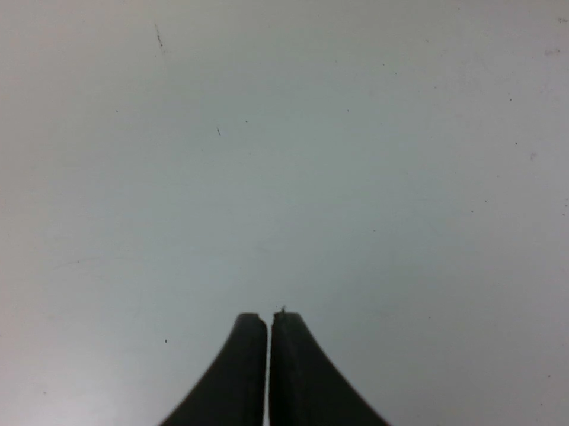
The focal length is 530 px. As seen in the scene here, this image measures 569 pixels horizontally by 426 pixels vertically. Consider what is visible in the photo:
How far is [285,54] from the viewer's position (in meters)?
0.343

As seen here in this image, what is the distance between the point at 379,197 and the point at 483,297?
8.4 centimetres

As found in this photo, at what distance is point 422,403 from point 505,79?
21.8 cm

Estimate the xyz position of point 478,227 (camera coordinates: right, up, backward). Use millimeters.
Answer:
(117, -9, -332)

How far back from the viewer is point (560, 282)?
0.331 meters

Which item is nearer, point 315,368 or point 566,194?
point 315,368

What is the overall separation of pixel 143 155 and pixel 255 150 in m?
0.066

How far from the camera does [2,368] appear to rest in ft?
0.859

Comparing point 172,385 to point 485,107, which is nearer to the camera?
point 172,385

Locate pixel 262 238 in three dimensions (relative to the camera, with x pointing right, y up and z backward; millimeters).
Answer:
(-12, -15, -305)

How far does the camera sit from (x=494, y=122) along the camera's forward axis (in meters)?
0.355

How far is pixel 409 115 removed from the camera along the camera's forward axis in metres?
0.346

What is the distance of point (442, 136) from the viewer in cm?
34.6

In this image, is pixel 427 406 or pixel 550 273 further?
pixel 550 273

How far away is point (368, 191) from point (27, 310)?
0.661 feet

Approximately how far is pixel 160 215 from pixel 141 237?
0.053 ft

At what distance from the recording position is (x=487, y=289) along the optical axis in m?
0.322

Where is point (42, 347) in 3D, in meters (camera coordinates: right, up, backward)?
(-0.123, -0.069, -0.268)

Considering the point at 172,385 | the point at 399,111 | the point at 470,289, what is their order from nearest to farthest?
the point at 172,385 → the point at 470,289 → the point at 399,111

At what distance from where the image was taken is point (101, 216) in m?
0.293

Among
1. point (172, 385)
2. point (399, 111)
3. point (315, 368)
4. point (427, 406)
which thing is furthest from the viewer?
point (399, 111)

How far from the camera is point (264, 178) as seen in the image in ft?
1.037

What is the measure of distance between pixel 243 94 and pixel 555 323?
0.231 m
